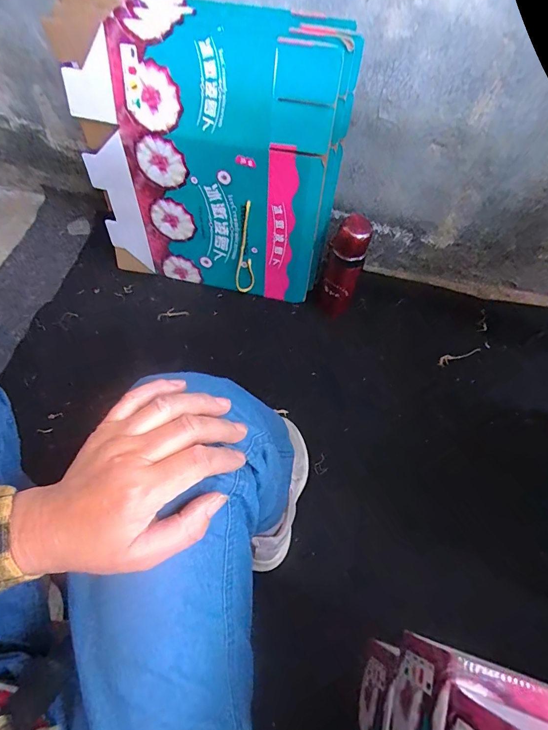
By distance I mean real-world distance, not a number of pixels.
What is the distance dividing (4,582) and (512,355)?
92.4 cm

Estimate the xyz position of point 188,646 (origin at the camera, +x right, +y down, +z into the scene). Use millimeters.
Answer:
(-55, 182, 250)

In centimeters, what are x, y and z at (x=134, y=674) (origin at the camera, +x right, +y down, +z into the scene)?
(-8.6, 19.2, 23.9)

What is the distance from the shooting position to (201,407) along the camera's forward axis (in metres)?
0.260

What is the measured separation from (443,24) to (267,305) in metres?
0.547

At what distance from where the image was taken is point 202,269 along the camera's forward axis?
2.895 ft

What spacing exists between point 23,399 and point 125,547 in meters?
0.707

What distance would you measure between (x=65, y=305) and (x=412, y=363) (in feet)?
2.606

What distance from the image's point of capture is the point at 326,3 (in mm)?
529

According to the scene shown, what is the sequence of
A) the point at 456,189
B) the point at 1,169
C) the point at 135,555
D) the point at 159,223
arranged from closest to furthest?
1. the point at 135,555
2. the point at 456,189
3. the point at 159,223
4. the point at 1,169

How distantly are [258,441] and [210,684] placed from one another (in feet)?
0.538

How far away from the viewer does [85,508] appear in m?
0.217

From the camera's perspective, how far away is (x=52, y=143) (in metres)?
0.902

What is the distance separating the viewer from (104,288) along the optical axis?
0.914 metres

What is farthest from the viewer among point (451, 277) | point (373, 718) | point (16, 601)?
point (451, 277)

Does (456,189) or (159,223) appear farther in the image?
(159,223)

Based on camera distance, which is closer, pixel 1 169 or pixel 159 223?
pixel 159 223

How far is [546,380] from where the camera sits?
32.95 inches

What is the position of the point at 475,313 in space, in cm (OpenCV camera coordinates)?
(41.8, -10.6, 81.3)

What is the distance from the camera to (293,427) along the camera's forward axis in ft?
2.474

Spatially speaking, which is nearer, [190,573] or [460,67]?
[190,573]

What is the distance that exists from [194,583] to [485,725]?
0.242 m

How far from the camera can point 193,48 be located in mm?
552
